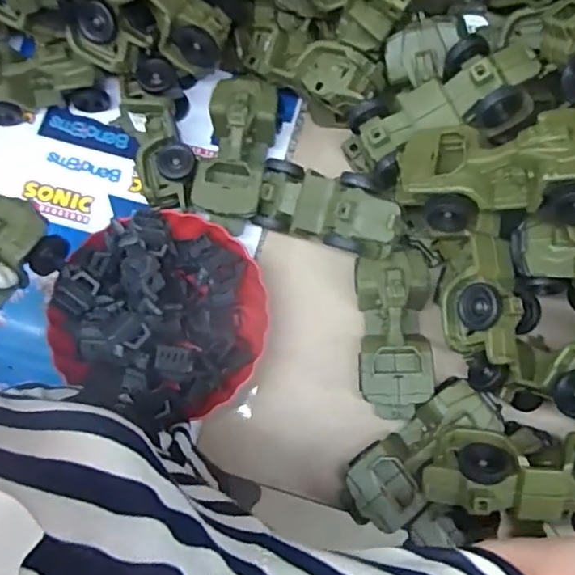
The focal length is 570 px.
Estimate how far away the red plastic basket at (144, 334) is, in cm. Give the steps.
Endpoints: (151, 208), (151, 432)
Physical size ≈ 25.5 cm
Size in the image = 432 - 208 = 224 px
Depth = focal length × physical size / size in the image = 570 × 25.5 / 224 = 64.9 cm
